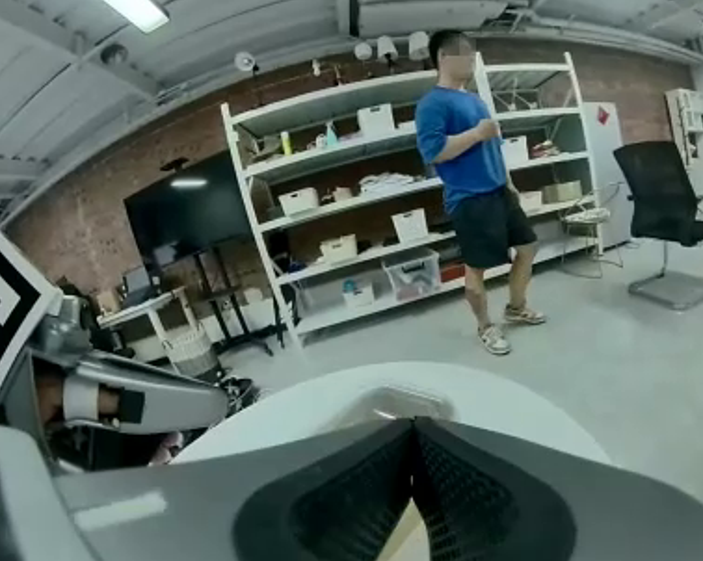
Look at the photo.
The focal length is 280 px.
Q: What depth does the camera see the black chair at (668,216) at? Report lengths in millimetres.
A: Somewhere near 914 millimetres.
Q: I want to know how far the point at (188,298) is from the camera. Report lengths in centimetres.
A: The depth is 270.8 centimetres.
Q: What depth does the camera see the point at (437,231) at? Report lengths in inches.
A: I'd say 79.6 inches.
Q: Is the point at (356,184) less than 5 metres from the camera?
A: yes
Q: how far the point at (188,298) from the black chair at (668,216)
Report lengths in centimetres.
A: roughly 379.5 centimetres
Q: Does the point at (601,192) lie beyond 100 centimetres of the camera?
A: yes
